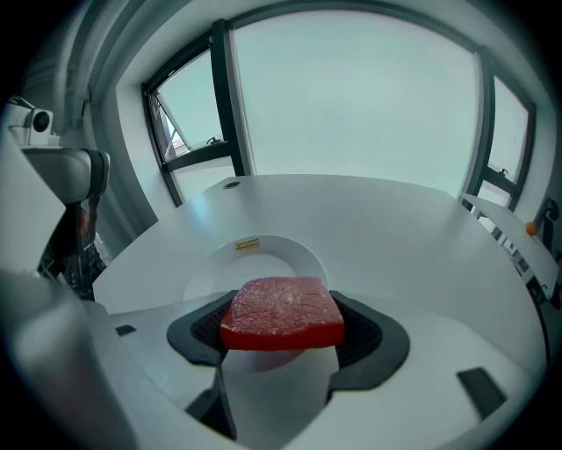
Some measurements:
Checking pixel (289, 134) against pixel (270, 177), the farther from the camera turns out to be pixel (289, 134).
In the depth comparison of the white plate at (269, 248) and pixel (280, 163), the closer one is the white plate at (269, 248).
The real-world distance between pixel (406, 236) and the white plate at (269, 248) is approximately 8.4 inches.
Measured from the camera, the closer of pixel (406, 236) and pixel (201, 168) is pixel (406, 236).
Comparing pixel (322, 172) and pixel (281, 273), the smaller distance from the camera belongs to pixel (281, 273).
